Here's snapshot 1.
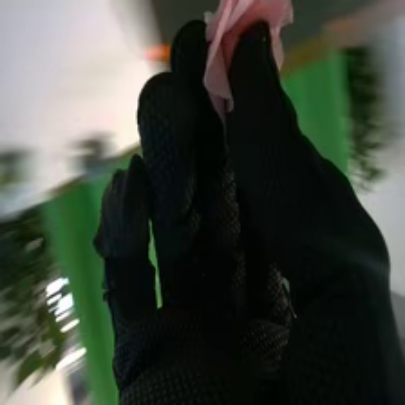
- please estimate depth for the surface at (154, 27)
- 6.5in.
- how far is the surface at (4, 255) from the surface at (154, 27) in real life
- 121.4in.
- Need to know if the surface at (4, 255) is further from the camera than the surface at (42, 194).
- Yes.
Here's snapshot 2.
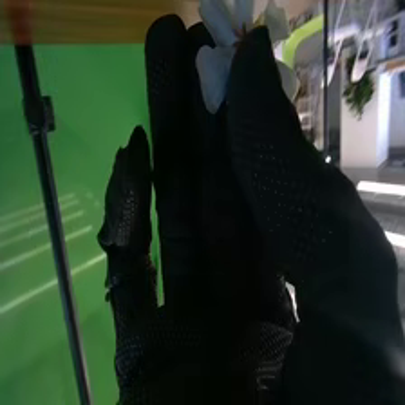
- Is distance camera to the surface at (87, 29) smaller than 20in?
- Yes.
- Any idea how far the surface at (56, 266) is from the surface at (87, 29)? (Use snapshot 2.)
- 8.7in.
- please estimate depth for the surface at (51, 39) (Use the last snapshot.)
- 11.7in.
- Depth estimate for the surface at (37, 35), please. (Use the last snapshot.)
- 11.1in.
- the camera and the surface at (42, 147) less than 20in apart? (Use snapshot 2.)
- Yes.
